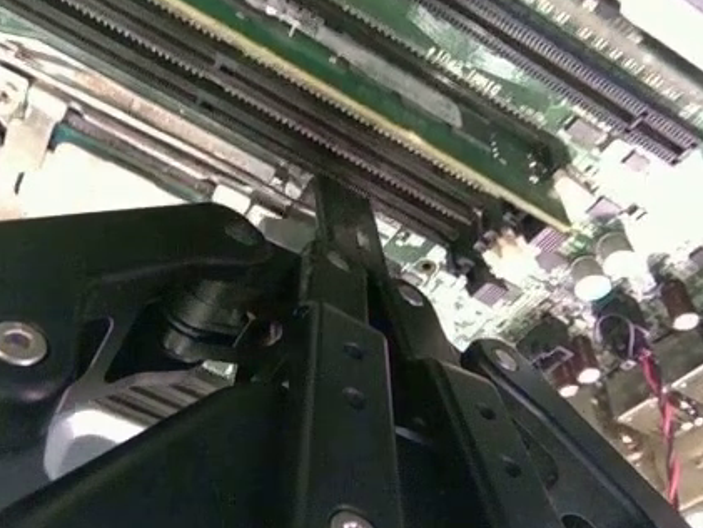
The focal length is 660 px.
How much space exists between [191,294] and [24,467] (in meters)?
0.04

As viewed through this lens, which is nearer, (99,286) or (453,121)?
(99,286)

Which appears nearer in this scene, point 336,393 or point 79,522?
point 79,522

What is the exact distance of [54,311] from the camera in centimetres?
7.5

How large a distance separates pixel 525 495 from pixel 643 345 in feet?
0.34

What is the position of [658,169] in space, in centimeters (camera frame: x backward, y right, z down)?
(-15.8, 7.0, -2.2)

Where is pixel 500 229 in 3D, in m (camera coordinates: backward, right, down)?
(-0.157, 0.034, -0.008)

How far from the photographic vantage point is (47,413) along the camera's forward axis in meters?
0.07

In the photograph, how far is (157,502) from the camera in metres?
0.06

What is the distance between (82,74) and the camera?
14.8 centimetres

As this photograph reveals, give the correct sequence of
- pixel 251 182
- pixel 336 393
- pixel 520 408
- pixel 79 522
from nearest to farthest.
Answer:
1. pixel 79 522
2. pixel 336 393
3. pixel 520 408
4. pixel 251 182

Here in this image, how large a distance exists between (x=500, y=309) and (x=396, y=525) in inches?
5.10

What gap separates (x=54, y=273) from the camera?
3.19 inches

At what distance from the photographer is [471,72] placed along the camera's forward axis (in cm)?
14.5

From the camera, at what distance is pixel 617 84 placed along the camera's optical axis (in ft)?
0.45

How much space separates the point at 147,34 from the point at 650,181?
0.12m

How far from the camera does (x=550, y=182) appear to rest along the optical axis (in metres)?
0.14

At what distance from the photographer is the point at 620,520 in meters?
0.10

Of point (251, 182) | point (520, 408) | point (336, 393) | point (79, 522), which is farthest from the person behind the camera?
point (251, 182)

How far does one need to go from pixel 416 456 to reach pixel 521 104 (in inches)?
3.56

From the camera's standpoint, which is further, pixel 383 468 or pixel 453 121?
pixel 453 121

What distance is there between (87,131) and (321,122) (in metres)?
0.06

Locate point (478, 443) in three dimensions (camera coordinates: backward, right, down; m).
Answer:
(-0.086, 0.016, 0.023)
